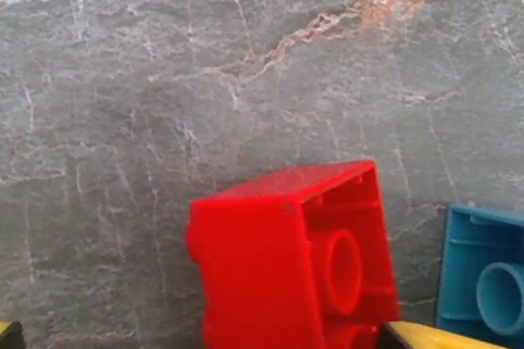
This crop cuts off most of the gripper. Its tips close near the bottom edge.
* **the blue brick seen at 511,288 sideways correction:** right 5.8cm
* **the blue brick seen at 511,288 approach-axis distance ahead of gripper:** 0.6cm
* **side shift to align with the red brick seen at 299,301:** right 1.3cm
